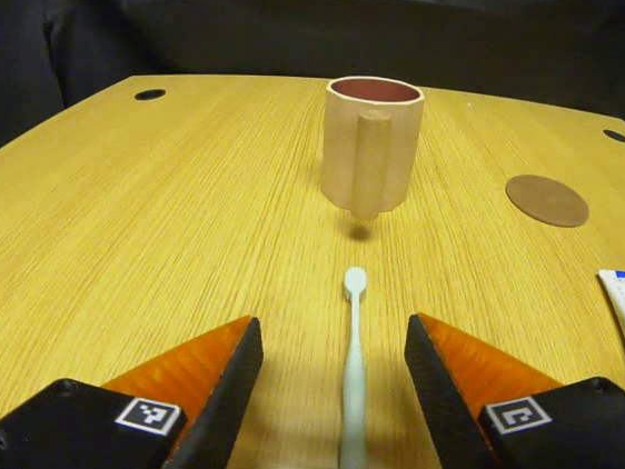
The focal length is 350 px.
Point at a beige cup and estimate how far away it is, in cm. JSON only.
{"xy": [370, 145], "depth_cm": 20.4}
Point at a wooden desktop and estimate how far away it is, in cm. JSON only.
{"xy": [98, 219], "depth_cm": 23.7}
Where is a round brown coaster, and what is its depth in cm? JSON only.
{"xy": [546, 200], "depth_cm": 29.7}
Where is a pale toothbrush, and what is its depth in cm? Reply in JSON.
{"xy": [354, 397], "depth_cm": 13.6}
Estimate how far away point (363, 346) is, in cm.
17.0
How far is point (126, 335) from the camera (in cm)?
15.7
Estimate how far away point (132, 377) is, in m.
0.086
